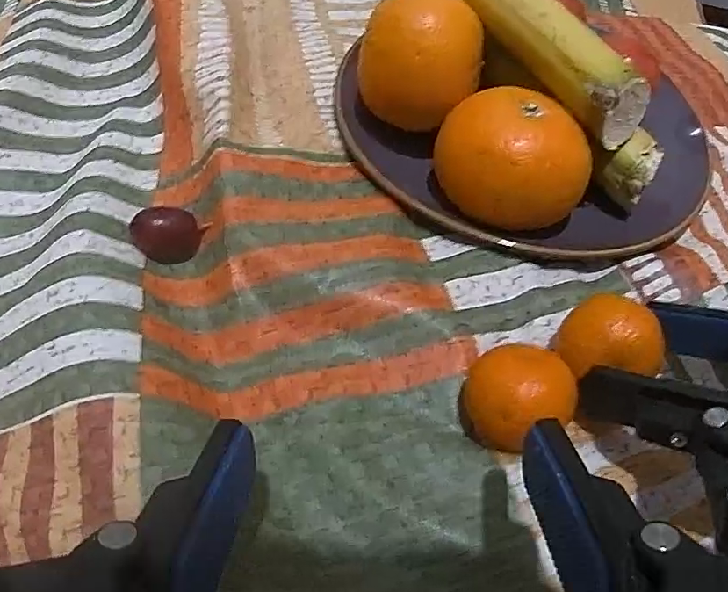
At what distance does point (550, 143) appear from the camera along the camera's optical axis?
187mm

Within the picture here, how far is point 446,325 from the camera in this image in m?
0.18

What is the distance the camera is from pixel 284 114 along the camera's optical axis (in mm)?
242

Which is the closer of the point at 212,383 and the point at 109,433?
the point at 109,433

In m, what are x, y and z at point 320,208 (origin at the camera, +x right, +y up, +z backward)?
(-0.017, 0.034, -0.209)

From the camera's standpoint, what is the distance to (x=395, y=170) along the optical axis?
8.69 inches

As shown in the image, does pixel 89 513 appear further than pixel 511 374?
No

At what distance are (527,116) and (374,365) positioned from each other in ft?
0.36

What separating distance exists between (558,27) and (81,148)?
225 mm

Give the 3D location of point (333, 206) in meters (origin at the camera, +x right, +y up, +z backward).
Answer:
(-0.012, 0.035, -0.211)

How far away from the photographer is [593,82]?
18.0 centimetres

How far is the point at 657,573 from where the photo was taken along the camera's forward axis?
6.2cm

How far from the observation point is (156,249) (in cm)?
19.7

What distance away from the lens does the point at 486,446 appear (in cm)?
15.8

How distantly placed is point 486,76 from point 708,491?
0.20 meters

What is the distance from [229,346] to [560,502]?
0.13 metres

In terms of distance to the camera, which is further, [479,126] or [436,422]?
[479,126]

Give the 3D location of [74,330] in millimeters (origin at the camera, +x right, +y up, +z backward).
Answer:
(-95, -11, -159)

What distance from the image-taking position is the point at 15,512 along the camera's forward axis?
126mm

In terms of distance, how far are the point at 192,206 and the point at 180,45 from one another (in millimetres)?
93

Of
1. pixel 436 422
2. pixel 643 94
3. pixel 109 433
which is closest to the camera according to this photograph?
pixel 109 433

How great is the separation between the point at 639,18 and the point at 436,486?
0.38m

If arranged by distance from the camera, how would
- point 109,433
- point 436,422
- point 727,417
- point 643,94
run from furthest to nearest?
1. point 643,94
2. point 436,422
3. point 109,433
4. point 727,417
